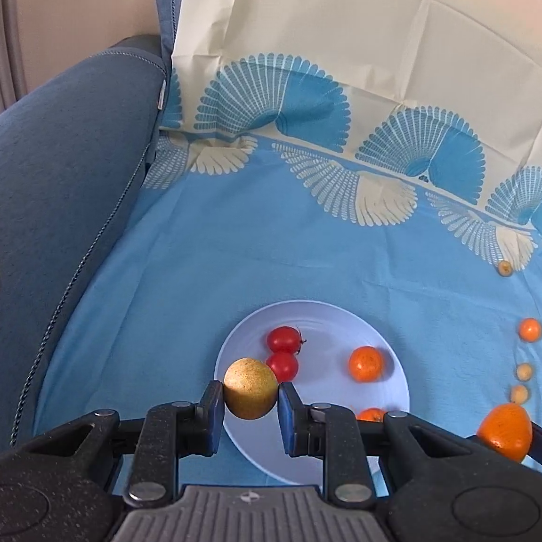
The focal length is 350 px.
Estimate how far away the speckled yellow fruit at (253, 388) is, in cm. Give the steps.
Real span: about 2.1 cm
Endpoints: (223, 388), (277, 388)
Span in the image = 277 - 223 = 54 px
Distance = focal length * real span / span in the image = 350 * 2.1 / 54 = 13.6 cm
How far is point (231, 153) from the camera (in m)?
0.518
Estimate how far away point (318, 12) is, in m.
0.395
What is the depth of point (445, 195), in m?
0.580
